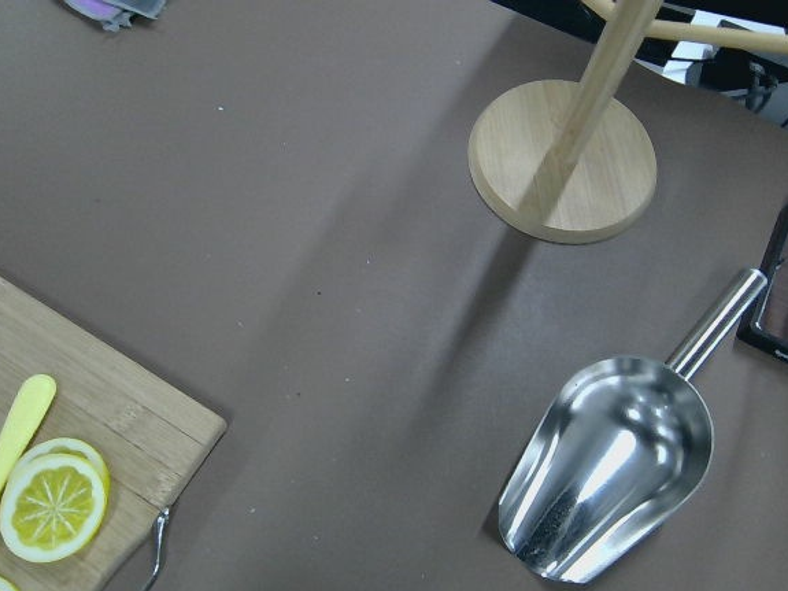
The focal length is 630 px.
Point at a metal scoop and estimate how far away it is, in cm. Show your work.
Location: (617, 453)
Opposite edges: (590, 366), (702, 478)
Span in the image = sqrt((702 - 590)**2 + (478 - 366)**2) = 158 px
Real span ~ 9.3 cm
Depth = focal length * real span / span in the image = 630 * 9.3 / 158 = 37.1 cm
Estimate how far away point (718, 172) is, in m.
0.516
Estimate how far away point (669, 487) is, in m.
0.390
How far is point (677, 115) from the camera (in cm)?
53.6
